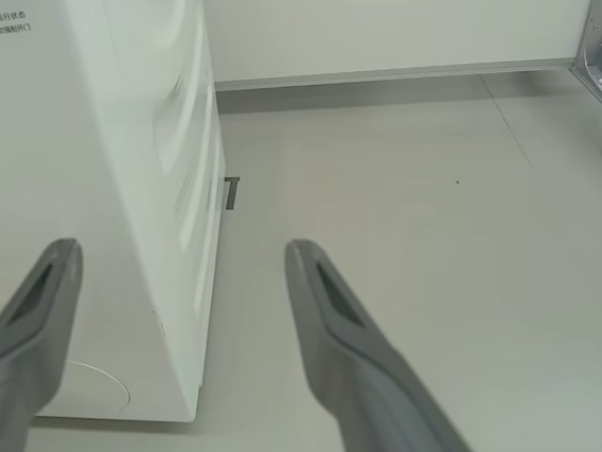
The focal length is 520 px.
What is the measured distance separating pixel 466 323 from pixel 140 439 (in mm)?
372

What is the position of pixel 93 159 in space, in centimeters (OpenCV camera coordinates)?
(-11.8, -3.9, 27.9)

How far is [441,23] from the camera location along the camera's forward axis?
0.866 metres

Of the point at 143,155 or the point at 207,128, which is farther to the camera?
the point at 207,128

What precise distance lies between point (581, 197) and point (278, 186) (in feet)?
1.280

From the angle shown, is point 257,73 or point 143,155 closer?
point 143,155

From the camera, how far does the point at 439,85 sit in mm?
1013

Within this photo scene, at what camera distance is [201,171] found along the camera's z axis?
0.601m

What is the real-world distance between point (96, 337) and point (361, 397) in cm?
35.5

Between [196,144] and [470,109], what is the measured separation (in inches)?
21.74

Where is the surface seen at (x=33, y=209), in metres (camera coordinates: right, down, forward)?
(-0.167, -0.012, 0.297)

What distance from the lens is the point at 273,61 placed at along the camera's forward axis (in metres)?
0.876

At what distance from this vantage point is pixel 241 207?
773mm

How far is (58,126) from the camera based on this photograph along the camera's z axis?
263 mm

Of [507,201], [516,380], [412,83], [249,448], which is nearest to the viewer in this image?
[249,448]

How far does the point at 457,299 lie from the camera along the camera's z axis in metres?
0.646

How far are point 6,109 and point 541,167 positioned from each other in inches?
29.50

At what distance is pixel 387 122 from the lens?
0.929 m

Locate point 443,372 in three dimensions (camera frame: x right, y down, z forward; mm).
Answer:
(137, 148, 573)

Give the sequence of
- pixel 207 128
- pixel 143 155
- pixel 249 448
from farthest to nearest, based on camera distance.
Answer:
pixel 207 128, pixel 249 448, pixel 143 155

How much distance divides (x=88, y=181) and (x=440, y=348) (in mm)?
433

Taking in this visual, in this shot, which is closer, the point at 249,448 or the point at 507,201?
the point at 249,448

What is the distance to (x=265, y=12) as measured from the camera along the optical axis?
825mm
